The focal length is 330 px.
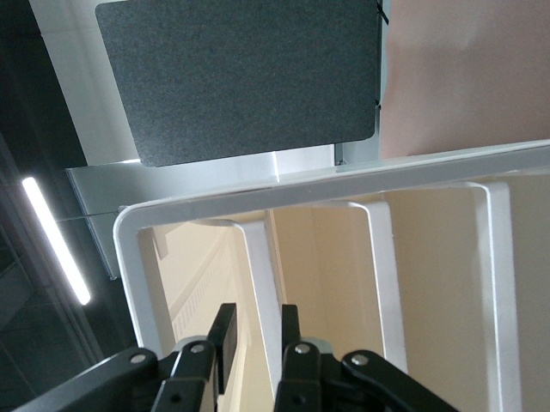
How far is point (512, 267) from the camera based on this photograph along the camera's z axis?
184 mm

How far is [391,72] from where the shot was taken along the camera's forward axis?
1.746ft

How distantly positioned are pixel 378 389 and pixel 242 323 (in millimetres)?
406

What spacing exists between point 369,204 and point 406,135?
37.6cm

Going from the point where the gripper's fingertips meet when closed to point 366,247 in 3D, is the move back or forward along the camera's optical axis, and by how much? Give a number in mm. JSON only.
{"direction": "forward", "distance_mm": 27}

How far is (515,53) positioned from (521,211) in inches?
6.19

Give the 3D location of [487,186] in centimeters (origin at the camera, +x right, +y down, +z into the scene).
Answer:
(11.3, -1.2, 17.8)

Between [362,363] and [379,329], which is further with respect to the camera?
[379,329]

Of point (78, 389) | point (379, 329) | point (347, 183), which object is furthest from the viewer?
point (379, 329)

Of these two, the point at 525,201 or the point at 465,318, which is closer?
the point at 525,201

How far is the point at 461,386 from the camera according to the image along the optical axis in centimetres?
24.1

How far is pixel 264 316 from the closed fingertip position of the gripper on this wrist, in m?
0.020

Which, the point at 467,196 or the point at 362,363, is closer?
the point at 362,363

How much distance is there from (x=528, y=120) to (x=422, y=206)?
0.449 ft

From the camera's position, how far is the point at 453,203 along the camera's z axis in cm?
21.4

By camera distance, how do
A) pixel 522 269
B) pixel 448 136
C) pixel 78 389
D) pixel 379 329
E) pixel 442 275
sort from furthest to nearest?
pixel 448 136 → pixel 442 275 → pixel 522 269 → pixel 379 329 → pixel 78 389

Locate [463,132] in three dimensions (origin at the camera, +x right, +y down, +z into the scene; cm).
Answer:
(20.1, -8.4, 35.8)

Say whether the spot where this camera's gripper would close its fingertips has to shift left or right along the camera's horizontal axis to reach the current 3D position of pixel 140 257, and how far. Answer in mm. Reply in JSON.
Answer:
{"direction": "left", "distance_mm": 60}

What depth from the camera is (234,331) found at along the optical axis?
0.520ft

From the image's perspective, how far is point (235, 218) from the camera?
0.177 metres

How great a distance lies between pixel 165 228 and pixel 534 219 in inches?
9.14

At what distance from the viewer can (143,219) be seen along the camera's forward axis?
167 mm

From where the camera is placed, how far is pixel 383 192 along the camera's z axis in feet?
0.591

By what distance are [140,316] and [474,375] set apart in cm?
22.0

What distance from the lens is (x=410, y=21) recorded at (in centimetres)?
44.9

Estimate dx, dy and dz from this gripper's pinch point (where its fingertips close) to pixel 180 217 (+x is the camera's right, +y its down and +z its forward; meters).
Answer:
(-0.039, -0.058, 0.004)

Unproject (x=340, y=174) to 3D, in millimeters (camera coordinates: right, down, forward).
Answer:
(32, -18, 170)
